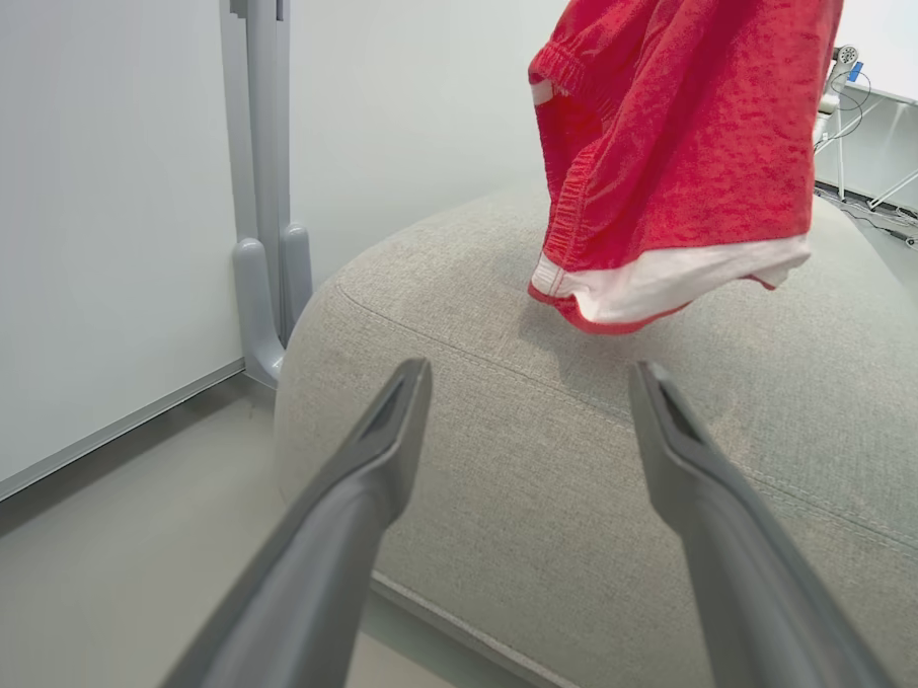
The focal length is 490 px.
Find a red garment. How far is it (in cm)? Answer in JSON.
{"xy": [679, 82], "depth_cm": 22.1}
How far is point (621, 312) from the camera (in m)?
0.258
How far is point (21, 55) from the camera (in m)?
0.324
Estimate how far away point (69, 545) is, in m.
0.456
